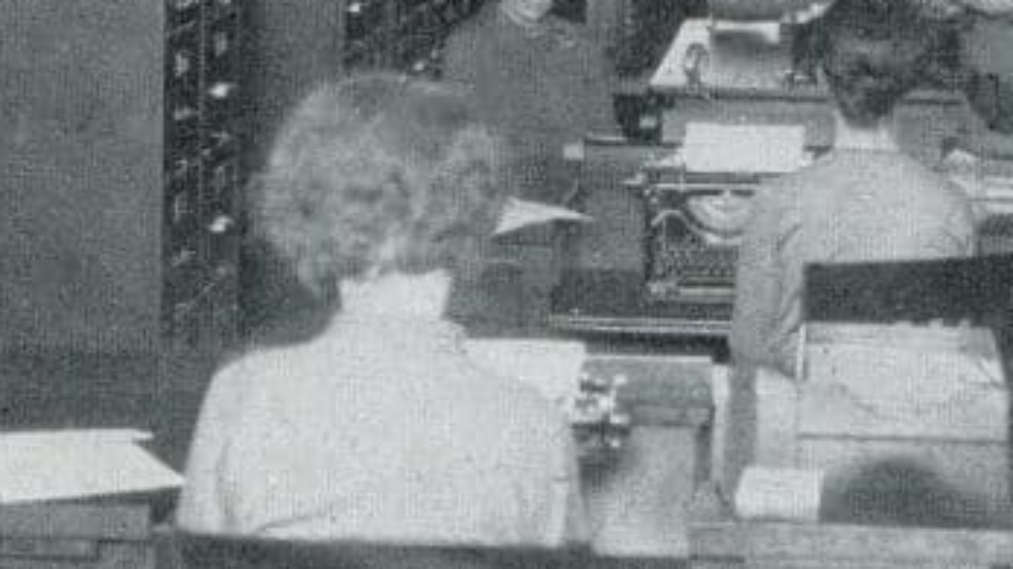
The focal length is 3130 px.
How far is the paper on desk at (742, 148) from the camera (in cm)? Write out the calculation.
Endpoints: (677, 147), (808, 152)
Actual size ≈ 24.6 cm
Apparent size = √((808 − 677)² + (152 − 147)²) = 131 px
Distance = focal length × actual size / apparent size = 3130 × 24.6 / 131 = 587.8 cm
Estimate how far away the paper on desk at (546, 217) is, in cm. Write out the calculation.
Endpoints: (493, 231), (587, 215)
Actual size ≈ 17.6 cm
Apparent size = √((587 − 493)² + (231 − 215)²) = 95 px
Distance = focal length × actual size / apparent size = 3130 × 17.6 / 95 = 579.9 cm
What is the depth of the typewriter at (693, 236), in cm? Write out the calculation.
Endpoints: (704, 173), (704, 307)
Actual size ≈ 23.9 cm
Apparent size = 307 − 173 = 134 px
Distance = focal length × actual size / apparent size = 3130 × 23.9 / 134 = 558.3 cm
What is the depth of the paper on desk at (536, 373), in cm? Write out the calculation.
Endpoints: (466, 346), (589, 356)
Actual size ≈ 15.9 cm
Apparent size = √((589 − 466)² + (356 − 346)²) = 123 px
Distance = focal length × actual size / apparent size = 3130 × 15.9 / 123 = 404.6 cm
